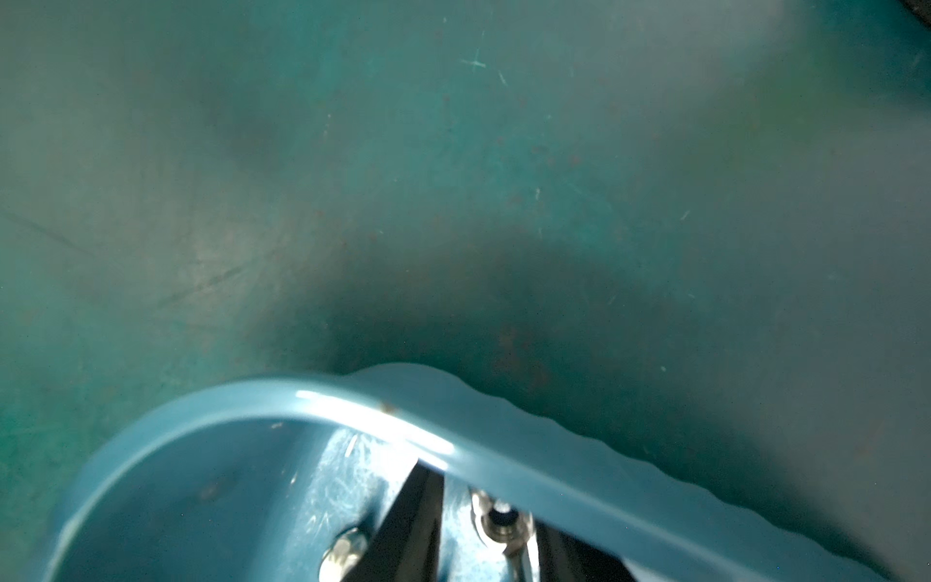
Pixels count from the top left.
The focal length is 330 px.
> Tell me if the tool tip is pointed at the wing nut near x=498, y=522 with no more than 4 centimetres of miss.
Yes.
